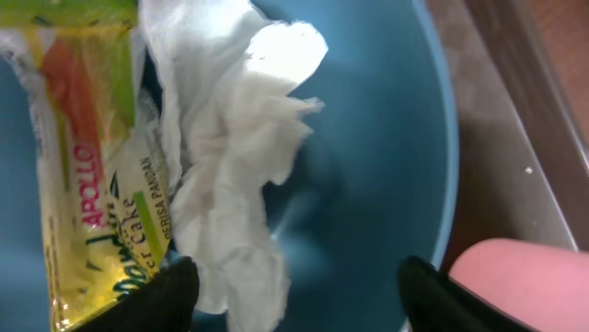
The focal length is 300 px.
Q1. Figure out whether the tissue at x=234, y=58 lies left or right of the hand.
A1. left

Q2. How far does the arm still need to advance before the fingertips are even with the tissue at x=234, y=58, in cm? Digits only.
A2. 3.4

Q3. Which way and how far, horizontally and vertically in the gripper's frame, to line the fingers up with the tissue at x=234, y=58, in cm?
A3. 2.0 to the left / 6.1 up

